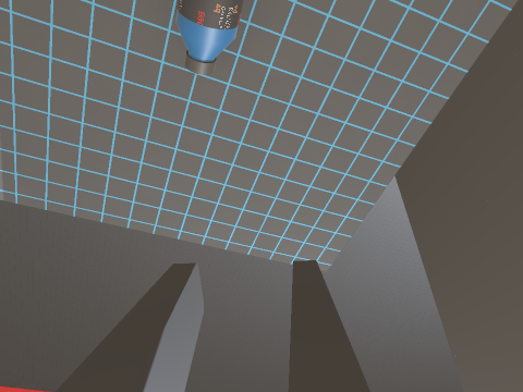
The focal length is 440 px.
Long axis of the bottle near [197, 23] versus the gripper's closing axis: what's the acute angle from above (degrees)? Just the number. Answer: 71
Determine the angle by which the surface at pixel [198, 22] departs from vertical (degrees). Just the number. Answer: 77
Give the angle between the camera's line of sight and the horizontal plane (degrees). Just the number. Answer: 48
